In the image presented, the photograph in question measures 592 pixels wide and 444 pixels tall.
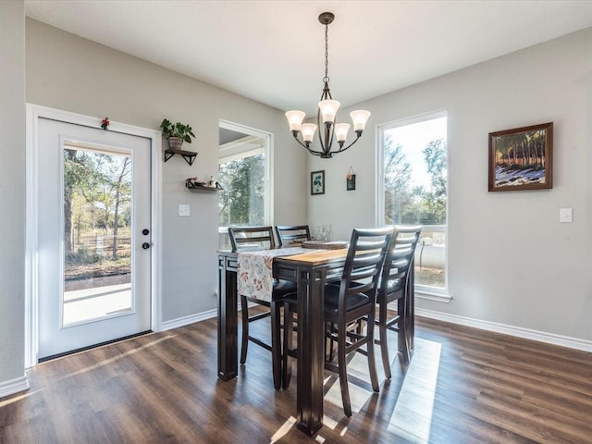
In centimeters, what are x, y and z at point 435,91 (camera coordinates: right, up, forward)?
(149, 140, 334)

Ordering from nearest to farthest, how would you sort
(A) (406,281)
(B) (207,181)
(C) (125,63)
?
1. (A) (406,281)
2. (C) (125,63)
3. (B) (207,181)

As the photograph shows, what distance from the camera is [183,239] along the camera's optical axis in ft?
10.6

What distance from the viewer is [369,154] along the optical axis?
388 cm

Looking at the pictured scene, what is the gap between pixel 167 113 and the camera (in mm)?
3096

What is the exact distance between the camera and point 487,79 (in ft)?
9.84

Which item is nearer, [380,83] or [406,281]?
[406,281]

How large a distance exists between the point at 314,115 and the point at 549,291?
3.36m

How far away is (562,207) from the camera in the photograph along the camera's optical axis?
2621mm

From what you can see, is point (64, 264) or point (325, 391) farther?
point (64, 264)

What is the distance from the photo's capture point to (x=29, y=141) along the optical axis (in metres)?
2.32

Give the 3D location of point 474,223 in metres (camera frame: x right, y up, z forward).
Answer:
(1.78, -0.01, 3.10)

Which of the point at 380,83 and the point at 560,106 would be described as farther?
the point at 380,83

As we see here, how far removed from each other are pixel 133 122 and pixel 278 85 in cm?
157

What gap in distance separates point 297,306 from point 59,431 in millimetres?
1376

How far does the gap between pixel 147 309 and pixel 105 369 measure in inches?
31.4

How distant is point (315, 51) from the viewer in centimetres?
277

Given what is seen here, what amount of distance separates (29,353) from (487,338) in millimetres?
3756

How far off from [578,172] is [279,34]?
269cm

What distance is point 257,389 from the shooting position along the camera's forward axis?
1980 millimetres

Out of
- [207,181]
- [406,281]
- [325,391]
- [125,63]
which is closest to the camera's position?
[325,391]

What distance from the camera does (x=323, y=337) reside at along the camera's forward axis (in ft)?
5.48

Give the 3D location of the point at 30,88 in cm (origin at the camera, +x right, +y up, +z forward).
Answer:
(-198, 100, 231)
